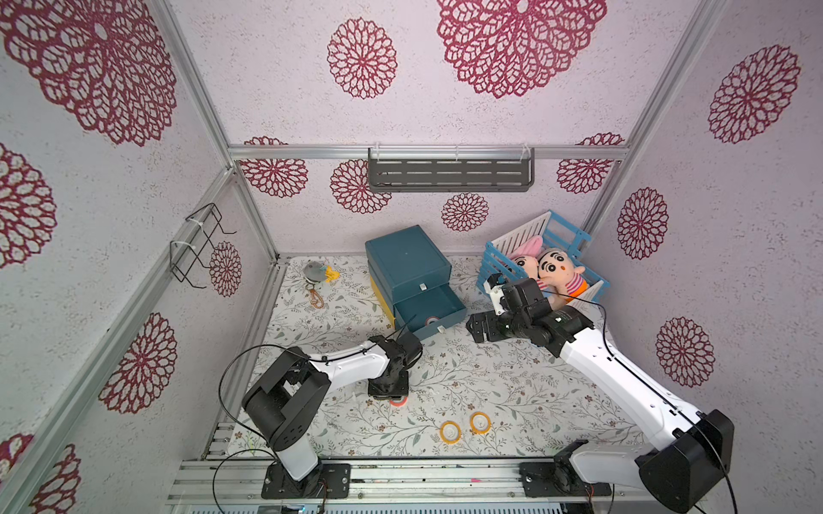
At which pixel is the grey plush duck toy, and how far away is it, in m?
(313, 271), 1.109 m
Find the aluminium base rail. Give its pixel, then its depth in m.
(373, 481), 0.768 m
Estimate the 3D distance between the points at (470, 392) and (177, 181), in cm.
92.3
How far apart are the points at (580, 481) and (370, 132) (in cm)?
99.2
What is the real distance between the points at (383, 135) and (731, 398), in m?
1.052
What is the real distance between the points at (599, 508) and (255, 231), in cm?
129.0
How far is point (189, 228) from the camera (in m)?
0.786
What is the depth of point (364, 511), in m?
0.723
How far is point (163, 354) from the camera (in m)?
0.729
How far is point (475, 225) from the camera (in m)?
1.205
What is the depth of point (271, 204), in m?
1.109
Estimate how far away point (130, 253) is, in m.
0.639
